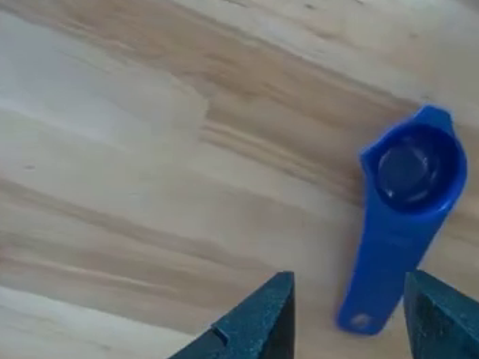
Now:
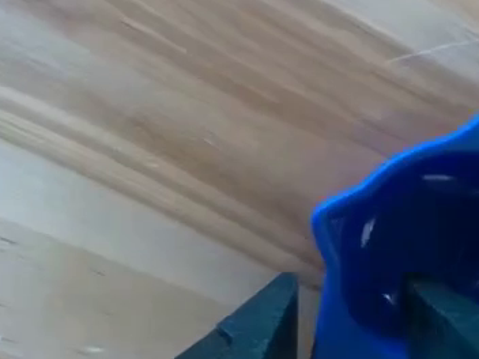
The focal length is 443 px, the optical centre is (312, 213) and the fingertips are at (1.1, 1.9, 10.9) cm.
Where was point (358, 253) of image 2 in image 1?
[379, 171]
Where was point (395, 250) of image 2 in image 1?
[392, 174]
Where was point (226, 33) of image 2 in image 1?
[311, 94]
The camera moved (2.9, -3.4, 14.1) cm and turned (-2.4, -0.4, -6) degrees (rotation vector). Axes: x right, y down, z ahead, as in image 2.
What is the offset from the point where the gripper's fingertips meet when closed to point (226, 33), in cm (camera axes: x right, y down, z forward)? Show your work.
Same point in image 1: (311, 94)
Lens distortion: small
Without the rotation = (311, 94) rotated by (2.4, 0.4, 6) degrees = (328, 75)
Parallax in x = 328 - 226 = 102 px
Pixels from centre = 328 - 312 = 16 px
Depth = (focal length * move right - pixels from centre * move ahead) / parallax = (443 * 2.9 - 16 * 14.1) / 102 = (1284.7 - 225.6) / 102 = 1059.1 / 102 = 10.4 cm
Right of the camera = (x - centre x) * depth / focal length = (226 - 312) * 10.4 / 443 = -2.0 cm
Down from the camera = (y - centre y) * depth / focal length = (33 - 213) * 10.4 / 443 = -4.2 cm
Offset = (right, down, depth) - fingertips = (-2.0, -4.2, 10.4) - (1.1, 1.9, 10.9) = (-3.1, -6.1, -0.5) cm
Between the fingers? no
